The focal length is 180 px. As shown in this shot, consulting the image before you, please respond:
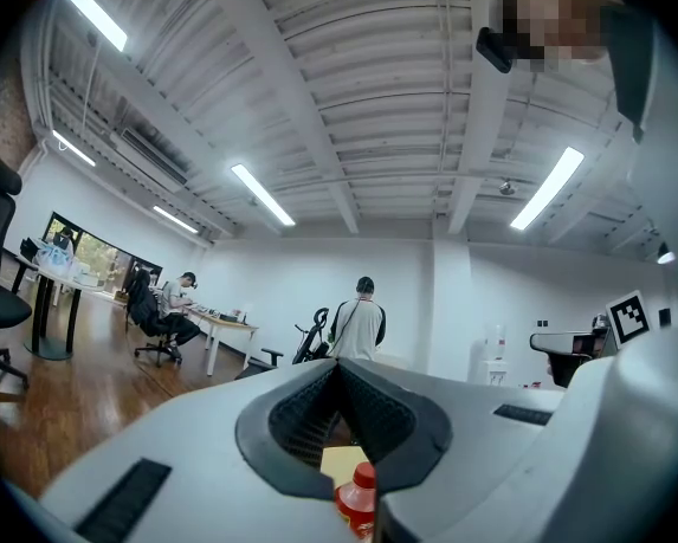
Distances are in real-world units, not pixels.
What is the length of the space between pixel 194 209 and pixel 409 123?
11.514 feet

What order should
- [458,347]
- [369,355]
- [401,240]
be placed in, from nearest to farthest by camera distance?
[369,355], [458,347], [401,240]

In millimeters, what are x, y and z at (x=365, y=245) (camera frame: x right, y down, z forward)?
(394, -394, 2672)

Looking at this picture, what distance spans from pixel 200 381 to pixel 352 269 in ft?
7.714

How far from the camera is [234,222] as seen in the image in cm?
332.6

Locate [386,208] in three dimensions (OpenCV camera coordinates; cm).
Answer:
(63.6, -83.9, 227.6)

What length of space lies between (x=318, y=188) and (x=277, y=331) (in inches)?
85.19

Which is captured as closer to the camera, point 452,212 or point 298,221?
point 452,212

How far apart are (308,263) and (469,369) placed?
8.698 feet

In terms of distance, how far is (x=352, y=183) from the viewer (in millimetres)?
1960

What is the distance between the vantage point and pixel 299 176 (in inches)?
78.66

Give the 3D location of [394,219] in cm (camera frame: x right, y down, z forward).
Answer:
(82.5, -76.9, 252.5)

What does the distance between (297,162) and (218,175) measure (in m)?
1.045

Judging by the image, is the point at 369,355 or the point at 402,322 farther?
the point at 402,322

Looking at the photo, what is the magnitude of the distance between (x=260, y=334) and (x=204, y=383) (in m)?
1.261

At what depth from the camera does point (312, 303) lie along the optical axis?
8.542 feet

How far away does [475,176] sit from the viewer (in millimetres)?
1208

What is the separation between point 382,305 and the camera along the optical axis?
7.654 feet

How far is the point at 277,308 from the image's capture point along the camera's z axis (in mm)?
2737

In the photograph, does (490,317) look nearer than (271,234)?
Yes

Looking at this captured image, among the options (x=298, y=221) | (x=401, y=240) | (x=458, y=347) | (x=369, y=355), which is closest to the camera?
(x=369, y=355)

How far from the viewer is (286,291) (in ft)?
9.145

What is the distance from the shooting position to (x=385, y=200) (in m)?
2.133
